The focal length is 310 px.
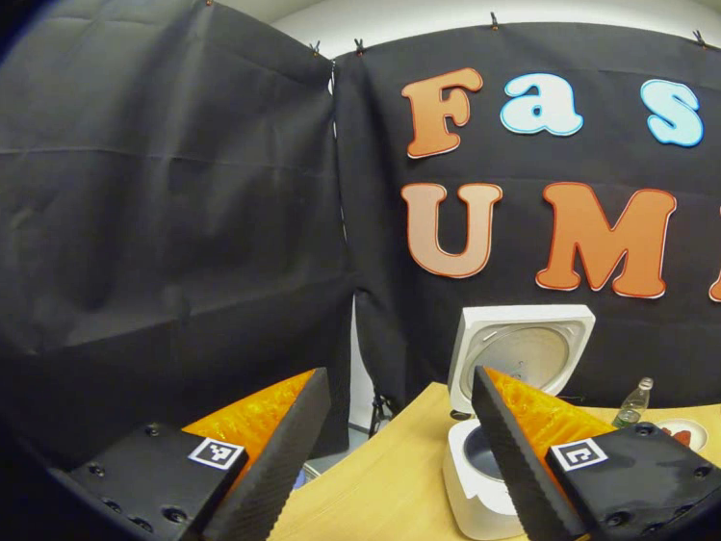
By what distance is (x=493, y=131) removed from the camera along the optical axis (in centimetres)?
71.7

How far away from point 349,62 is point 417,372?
1458 millimetres

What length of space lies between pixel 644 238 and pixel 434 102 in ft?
2.503

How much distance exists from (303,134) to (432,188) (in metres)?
0.488

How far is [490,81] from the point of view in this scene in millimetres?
681

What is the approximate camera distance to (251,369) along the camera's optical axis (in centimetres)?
78.0

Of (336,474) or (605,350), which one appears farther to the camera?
(605,350)

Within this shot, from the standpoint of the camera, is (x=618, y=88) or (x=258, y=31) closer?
(x=618, y=88)

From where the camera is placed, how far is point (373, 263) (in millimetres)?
1093

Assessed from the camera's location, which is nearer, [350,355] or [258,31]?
[258,31]

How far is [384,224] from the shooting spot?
105.4 cm

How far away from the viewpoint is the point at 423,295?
1.009m

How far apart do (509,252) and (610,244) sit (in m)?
0.282

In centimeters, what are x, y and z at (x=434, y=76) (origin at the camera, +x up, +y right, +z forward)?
(70.8, 22.1, 78.4)

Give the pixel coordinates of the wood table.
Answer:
[379, 515]

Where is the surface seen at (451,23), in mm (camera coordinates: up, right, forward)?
(980, 287, 704)

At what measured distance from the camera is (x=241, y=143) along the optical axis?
0.750 metres

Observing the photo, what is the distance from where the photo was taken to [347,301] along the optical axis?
3.646 feet
